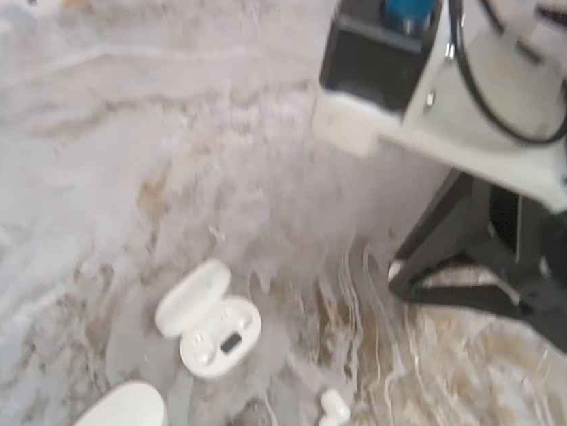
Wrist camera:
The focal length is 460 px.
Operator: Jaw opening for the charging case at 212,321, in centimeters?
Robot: approximately 5.1 cm
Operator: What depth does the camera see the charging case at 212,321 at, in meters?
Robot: approximately 0.316 m
